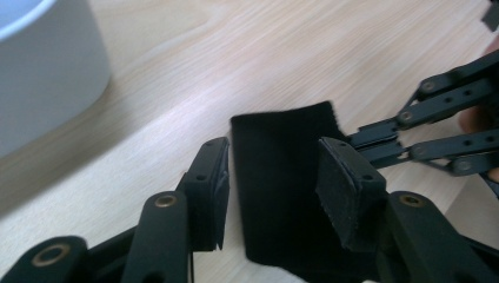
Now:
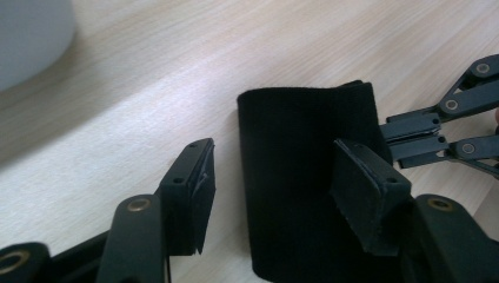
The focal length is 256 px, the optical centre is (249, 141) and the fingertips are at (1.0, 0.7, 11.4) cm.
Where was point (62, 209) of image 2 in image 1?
[103, 210]
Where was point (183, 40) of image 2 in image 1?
[189, 76]
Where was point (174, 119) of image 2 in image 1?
[184, 139]
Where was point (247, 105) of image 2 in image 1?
[240, 125]
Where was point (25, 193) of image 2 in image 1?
[77, 198]
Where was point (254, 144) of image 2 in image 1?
[245, 156]
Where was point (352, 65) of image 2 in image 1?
[331, 86]
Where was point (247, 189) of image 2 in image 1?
[240, 194]
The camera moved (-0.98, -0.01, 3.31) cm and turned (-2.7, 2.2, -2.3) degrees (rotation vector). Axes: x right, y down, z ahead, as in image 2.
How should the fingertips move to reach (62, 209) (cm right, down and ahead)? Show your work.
In image 1: (103, 210)
Lens distortion: small
With the camera's turn undone = (103, 210) rotated by (2.7, -2.2, 2.3) degrees = (89, 193)
Shift in x = 89 − 62 = 27 px
Pixels from centre = 89 − 249 = -160 px
Depth = (focal length × move right − pixels from centre × move ahead) / shift = (256 × (-0.98) − (-160) × 3.31) / 27 = (-250.88 − (-529.6)) / 27 = 278.72 / 27 = 10.3 cm
Right of the camera = (x − centre x) × depth / focal length = (62 − 249) × 10.3 / 256 = -7.5 cm
Down from the camera = (y − centre y) × depth / focal length = (209 − 141) × 10.3 / 256 = 2.7 cm
From the fingertips = (right, down, depth) − fingertips = (-7.5, 2.7, 10.3) − (1.0, 0.7, 11.4) = (-8.5, 2.0, -1.1) cm
Is that point where the fingertips would close? no
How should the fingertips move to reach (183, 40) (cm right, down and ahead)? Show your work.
In image 1: (189, 76)
Lens distortion: small
With the camera's turn undone = (189, 76) rotated by (2.7, -2.2, 2.3) degrees = (181, 60)
Shift in y = 60 − 40 = 20 px
Pixels from centre = 60 − 141 = -81 px
Depth = (focal length × move down − pixels from centre × move ahead) / shift = (256 × (-0.01) − (-81) × 3.31) / 20 = (-2.56 − (-268.11)) / 20 = 265.55 / 20 = 13.3 cm
Right of the camera = (x − centre x) × depth / focal length = (183 − 249) × 13.3 / 256 = -3.4 cm
Down from the camera = (y − centre y) × depth / focal length = (40 − 141) × 13.3 / 256 = -5.2 cm
From the fingertips = (right, down, depth) − fingertips = (-3.4, -5.2, 13.3) − (1.0, 0.7, 11.4) = (-4.4, -5.9, 1.9) cm
Is that point where the fingertips would close? no
